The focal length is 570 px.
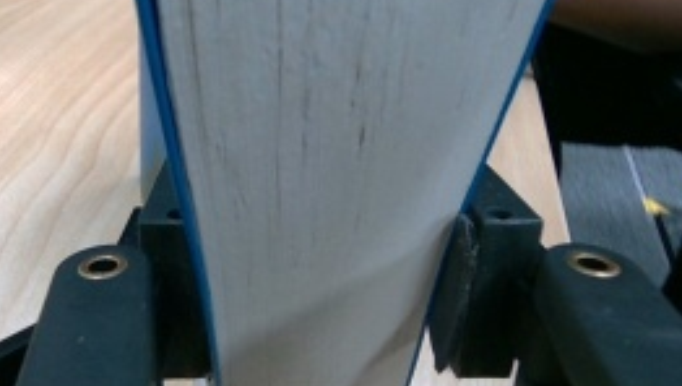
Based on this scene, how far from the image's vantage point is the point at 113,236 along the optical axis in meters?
0.226

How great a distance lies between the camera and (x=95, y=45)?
330mm

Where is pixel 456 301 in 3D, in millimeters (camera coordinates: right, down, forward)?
(17, 16, 85)

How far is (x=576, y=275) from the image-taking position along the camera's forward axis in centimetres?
7.6

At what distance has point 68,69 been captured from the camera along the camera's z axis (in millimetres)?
306

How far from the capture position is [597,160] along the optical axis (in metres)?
1.348

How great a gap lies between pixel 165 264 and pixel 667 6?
0.353m

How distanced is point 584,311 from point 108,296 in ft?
0.187

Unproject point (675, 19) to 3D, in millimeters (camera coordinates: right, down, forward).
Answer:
(189, -99, 342)

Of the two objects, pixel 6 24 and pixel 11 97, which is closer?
pixel 11 97

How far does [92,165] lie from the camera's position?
25.3 centimetres

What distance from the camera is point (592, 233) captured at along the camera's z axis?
1.142 metres

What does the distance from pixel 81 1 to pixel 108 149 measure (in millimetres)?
163

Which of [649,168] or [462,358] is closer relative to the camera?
[462,358]

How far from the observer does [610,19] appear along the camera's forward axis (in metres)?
0.357

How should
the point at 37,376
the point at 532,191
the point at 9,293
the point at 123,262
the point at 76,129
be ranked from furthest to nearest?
the point at 532,191 > the point at 76,129 > the point at 9,293 > the point at 123,262 > the point at 37,376

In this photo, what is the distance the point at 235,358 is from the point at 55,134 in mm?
227

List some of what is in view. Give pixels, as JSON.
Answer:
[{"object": "page block", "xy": [339, 139]}]
